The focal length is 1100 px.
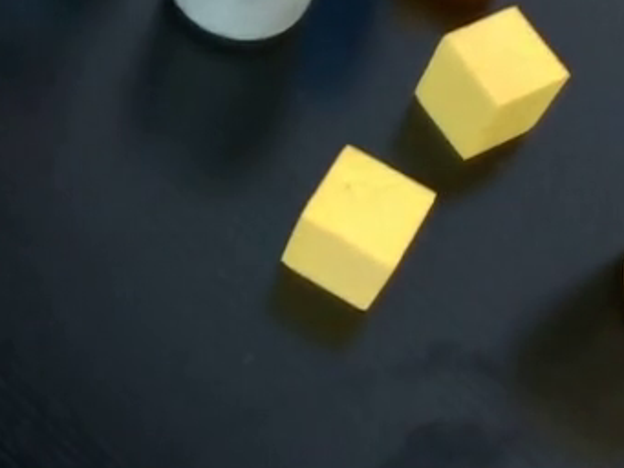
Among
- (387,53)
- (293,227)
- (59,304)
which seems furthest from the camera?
(387,53)

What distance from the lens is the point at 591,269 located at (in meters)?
0.425

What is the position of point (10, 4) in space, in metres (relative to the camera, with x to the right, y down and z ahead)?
(-0.116, -0.088, 0.420)

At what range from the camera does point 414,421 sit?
376 mm

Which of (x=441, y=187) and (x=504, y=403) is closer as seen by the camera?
(x=504, y=403)

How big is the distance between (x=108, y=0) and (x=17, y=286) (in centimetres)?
13.0

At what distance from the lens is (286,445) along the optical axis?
36.0 centimetres

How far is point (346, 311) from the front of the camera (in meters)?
0.390

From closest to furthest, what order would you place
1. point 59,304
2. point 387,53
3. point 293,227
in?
point 59,304, point 293,227, point 387,53

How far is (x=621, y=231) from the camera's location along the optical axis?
0.437m

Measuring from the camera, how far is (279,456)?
1.175 feet

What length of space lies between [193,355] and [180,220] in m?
0.052

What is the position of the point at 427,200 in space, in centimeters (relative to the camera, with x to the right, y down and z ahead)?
(3.9, -1.1, 37.8)

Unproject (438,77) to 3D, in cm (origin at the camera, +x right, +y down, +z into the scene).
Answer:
(4.7, -5.9, 42.7)

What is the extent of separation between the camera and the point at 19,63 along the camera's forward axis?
1.340 ft

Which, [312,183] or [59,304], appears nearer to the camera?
[59,304]

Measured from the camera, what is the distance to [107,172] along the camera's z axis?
394mm

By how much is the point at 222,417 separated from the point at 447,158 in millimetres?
142

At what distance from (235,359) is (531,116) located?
154 millimetres

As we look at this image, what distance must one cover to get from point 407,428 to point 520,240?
9.2cm

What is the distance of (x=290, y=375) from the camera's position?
14.68 inches
